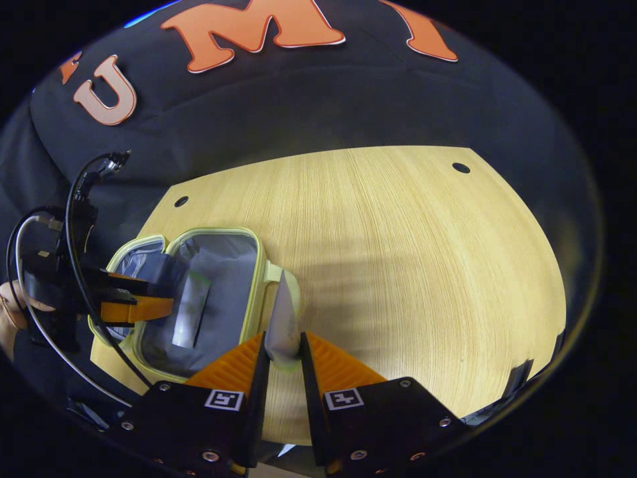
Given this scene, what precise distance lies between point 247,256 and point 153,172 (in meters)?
0.576

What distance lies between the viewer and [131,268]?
15.23 inches

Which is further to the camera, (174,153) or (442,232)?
(174,153)

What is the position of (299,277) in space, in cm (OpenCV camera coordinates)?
(-3.1, 7.3, 35.6)

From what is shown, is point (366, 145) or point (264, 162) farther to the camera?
point (264, 162)

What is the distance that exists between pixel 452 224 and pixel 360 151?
366 mm

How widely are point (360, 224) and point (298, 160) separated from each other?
0.336m

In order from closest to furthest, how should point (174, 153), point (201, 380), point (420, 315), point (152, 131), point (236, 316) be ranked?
point (201, 380), point (420, 315), point (236, 316), point (152, 131), point (174, 153)

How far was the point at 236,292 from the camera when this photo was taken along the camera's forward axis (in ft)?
1.130

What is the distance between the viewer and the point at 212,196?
56.4 cm

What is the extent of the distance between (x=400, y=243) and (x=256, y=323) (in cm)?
28.4

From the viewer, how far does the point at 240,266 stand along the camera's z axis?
0.381m

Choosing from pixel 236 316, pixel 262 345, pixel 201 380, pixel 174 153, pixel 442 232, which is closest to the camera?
pixel 201 380

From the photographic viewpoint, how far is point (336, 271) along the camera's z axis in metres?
0.353

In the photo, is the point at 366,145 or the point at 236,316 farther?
the point at 366,145

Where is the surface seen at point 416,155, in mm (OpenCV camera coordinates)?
(308, -282, 555)

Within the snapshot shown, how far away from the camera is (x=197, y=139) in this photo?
1.607 feet

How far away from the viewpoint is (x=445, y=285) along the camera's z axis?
30.4cm

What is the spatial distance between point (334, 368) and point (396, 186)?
0.471 metres

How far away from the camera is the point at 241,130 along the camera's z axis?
19.49 inches

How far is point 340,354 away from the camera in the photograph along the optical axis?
0.358ft

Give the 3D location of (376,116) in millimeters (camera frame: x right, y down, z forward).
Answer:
(175, -372, 476)

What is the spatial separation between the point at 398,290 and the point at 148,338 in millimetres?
435
